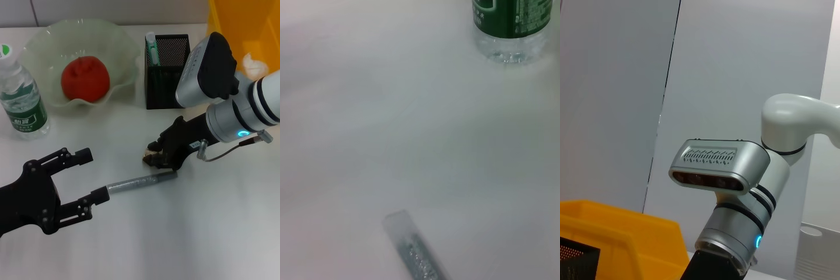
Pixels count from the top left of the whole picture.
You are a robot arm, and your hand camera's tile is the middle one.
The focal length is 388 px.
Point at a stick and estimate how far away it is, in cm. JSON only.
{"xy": [415, 253], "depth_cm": 20.2}
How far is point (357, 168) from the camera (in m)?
0.250
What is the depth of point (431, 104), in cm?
28.2
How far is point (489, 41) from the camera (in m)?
0.289
